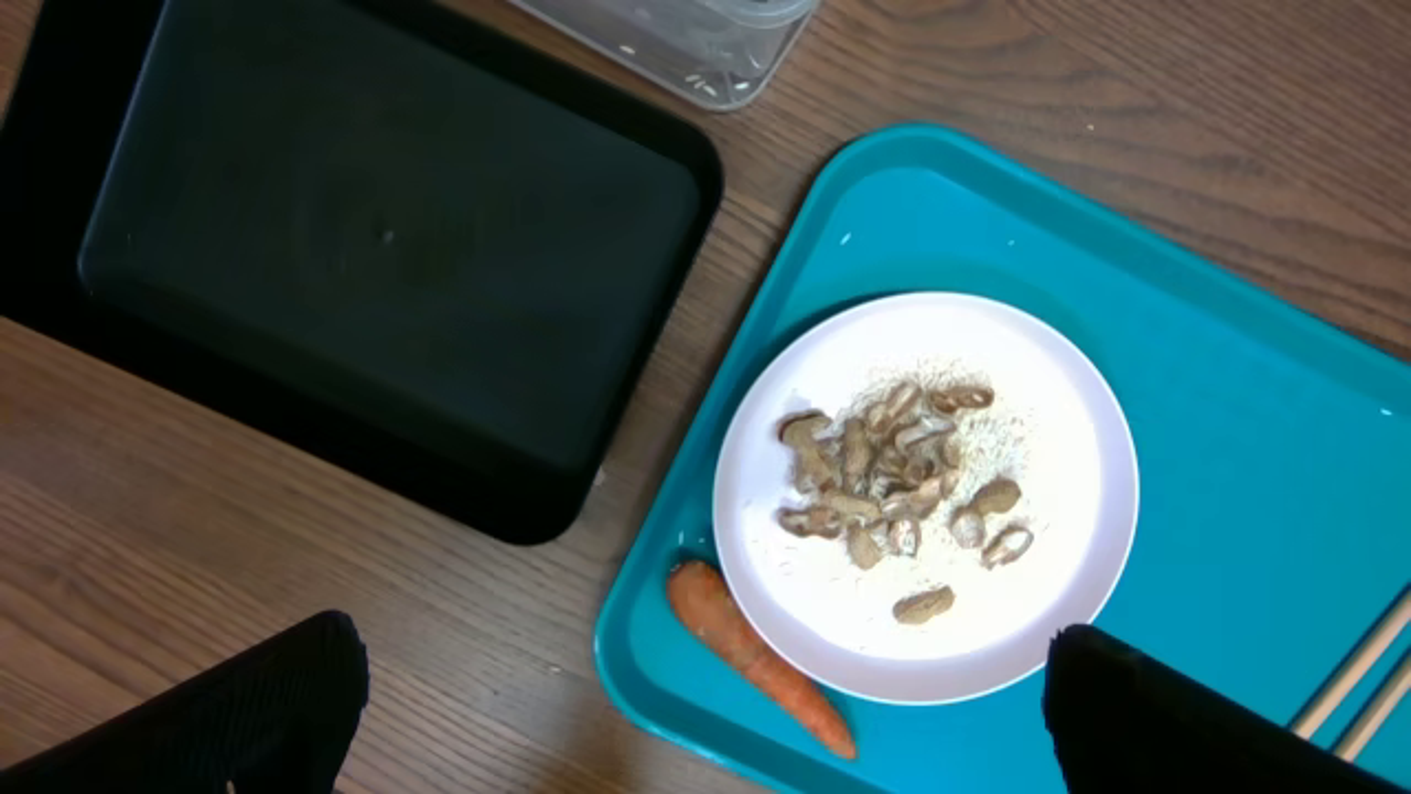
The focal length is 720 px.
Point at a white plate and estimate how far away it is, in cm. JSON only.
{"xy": [918, 334], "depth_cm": 31.4}
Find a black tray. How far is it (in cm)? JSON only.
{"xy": [104, 230], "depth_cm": 32.3}
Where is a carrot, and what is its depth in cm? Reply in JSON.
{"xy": [702, 605], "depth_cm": 31.2}
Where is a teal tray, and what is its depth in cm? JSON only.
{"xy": [1266, 404], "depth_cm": 32.5}
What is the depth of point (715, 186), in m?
0.306
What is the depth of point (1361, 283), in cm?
32.0
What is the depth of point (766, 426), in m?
0.319
